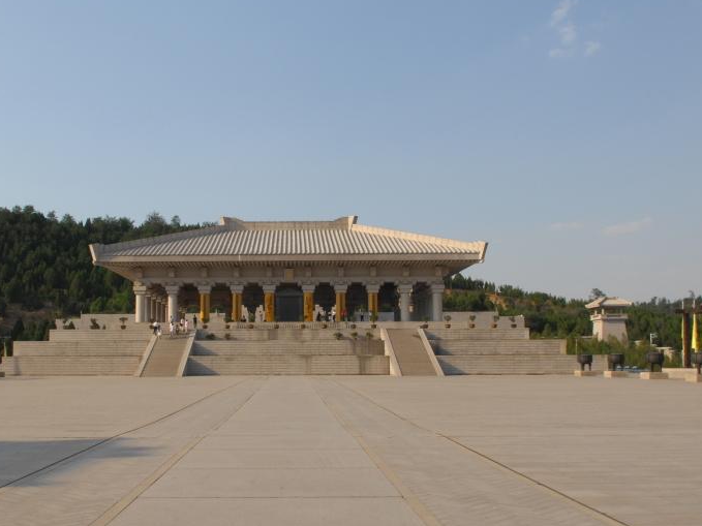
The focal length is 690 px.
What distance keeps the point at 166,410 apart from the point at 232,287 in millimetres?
27814

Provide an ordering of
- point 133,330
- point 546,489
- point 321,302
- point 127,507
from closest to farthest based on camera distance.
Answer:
point 127,507
point 546,489
point 133,330
point 321,302

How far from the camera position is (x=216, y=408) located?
1062 centimetres

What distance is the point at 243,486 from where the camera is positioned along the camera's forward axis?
15.0ft

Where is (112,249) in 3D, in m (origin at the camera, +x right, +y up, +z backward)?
(-12.84, 0.73, -36.04)

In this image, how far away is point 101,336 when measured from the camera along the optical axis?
97.3ft

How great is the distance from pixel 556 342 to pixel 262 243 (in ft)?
57.2

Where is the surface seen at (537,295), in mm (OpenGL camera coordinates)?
(20461, -3641, -78582)

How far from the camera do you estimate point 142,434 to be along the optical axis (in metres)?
7.35

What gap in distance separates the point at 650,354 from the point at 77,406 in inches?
776

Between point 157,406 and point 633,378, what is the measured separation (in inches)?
733

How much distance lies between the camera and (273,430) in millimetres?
7750

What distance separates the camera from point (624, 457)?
6.11m

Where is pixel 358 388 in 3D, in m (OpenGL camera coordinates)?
(0.16, -3.11, -17.05)

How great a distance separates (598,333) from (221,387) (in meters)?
36.2

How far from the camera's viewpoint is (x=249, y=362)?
2643cm

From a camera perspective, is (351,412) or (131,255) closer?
(351,412)

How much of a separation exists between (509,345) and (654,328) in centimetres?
2287

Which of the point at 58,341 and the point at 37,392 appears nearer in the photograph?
the point at 37,392

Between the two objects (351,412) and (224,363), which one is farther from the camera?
(224,363)

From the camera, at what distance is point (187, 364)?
2592cm

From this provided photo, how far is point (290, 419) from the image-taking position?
9077 millimetres

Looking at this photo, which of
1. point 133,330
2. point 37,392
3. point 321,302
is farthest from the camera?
point 321,302
